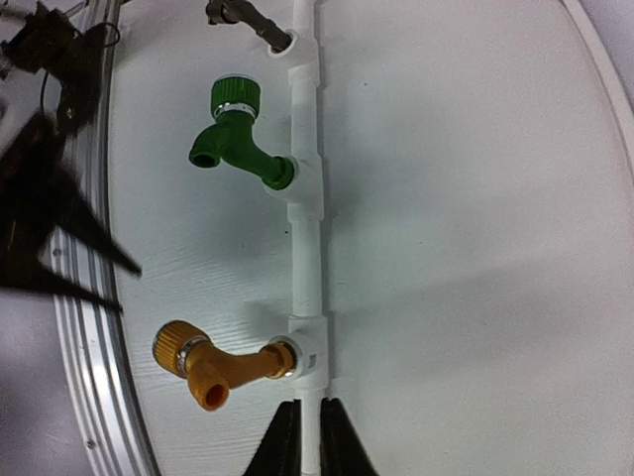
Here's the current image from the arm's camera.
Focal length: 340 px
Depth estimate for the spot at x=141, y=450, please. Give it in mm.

The spot at x=141, y=450 sits about 302 millimeters away.

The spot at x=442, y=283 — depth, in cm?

Maybe 30.0 centimeters.

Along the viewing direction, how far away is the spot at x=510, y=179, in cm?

It's about 30.7 centimeters away.

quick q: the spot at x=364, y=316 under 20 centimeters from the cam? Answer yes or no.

no

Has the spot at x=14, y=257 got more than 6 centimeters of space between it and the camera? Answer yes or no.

yes

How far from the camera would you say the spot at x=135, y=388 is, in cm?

Maybe 32.3 centimeters.

